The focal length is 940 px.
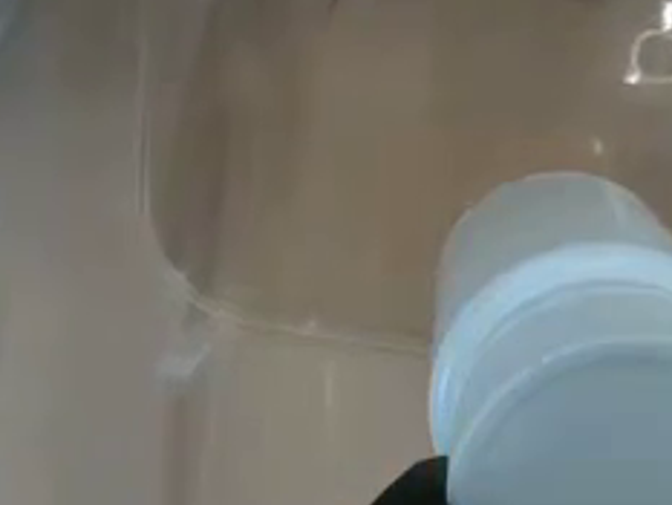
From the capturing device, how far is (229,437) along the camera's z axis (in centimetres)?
19.6

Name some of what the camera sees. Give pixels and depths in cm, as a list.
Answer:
- white cap (624,474): 8.1 cm

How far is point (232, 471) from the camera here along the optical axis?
0.198 meters

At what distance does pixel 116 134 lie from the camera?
0.610ft

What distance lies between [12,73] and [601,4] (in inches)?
4.19

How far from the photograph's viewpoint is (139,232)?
0.189 m

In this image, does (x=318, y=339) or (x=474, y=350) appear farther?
(x=318, y=339)

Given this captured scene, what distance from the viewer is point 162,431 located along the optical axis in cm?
19.8

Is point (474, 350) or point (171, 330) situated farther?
point (171, 330)

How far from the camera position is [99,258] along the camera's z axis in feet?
0.628

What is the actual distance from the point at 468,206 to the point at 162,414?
75 mm

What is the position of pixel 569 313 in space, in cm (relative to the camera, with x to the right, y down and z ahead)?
(2.3, 0.6, 8.9)

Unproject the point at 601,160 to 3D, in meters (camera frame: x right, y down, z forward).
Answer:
(0.050, -0.018, 0.172)

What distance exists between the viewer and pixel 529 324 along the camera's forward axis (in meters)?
0.091

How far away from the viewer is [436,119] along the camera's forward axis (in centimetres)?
17.6

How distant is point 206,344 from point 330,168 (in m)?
0.043

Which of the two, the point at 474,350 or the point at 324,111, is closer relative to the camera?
the point at 474,350
